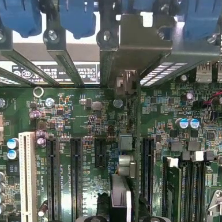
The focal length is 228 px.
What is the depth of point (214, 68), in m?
0.184
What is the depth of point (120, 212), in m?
0.123
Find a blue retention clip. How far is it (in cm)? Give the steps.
Pixel: (75, 12)
Edge pixels: (60, 15), (94, 14)
Span in the image = √((94 − 60)² + (15 − 14)²) = 34 px
Real span ≈ 1.1 cm
Depth = focal length × real span ÷ span in the image = 228 × 1.1 ÷ 34 = 7.4 cm
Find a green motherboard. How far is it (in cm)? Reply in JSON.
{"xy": [71, 115], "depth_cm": 19.6}
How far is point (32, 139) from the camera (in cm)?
18.8
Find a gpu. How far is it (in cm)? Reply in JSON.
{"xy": [121, 201], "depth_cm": 12.7}
